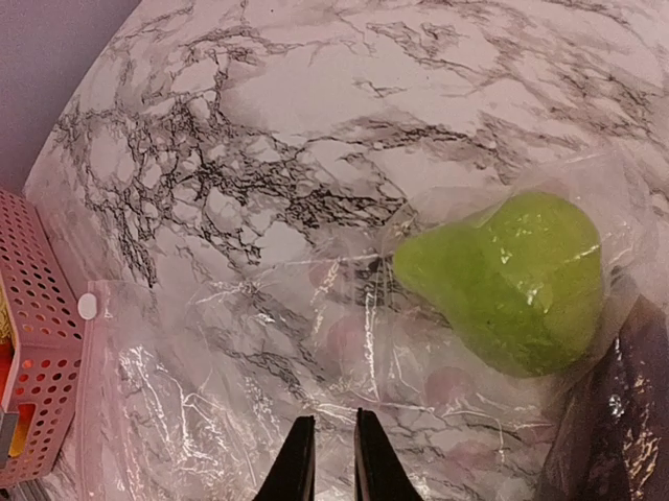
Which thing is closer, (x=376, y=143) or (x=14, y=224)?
(x=376, y=143)

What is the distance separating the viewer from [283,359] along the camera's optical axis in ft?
0.635

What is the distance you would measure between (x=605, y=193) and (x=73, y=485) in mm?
474

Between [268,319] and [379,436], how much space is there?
133 millimetres

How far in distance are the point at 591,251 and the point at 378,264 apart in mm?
108

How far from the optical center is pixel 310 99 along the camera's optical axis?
23.0 centimetres

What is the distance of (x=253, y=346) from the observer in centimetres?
20.2

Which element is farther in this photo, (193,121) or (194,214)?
(193,121)

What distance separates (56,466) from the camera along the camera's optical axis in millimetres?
243

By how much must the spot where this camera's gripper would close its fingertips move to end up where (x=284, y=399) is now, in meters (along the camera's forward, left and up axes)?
(0.094, 0.026, -0.033)

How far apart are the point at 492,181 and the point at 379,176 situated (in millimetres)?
63

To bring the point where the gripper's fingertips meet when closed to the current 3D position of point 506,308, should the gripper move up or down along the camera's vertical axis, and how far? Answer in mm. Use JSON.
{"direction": "up", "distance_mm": 32}

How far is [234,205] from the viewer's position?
0.230m

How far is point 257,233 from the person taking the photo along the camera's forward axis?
219mm

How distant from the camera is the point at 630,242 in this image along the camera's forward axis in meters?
0.142

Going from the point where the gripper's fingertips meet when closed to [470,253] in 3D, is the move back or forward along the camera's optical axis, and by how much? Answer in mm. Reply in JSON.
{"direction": "forward", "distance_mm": 25}

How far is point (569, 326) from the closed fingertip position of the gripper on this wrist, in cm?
8.2

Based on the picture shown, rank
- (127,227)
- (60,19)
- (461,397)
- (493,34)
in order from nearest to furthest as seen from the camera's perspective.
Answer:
(461,397) < (493,34) < (127,227) < (60,19)

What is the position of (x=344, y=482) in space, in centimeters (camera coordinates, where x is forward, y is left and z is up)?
(16.5, -0.9, -12.6)

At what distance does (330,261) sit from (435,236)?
0.233 ft

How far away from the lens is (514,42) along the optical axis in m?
0.189

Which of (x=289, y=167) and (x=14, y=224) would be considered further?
(x=14, y=224)

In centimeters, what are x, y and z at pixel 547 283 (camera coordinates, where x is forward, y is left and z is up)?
(9.9, -6.9, -1.1)

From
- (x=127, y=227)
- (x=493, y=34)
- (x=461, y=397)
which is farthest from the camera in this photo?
(x=127, y=227)

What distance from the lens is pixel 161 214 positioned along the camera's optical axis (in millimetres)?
254

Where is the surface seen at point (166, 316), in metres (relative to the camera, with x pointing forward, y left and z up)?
(0.230, 0.111, -0.048)

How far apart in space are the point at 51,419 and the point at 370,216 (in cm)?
30.3
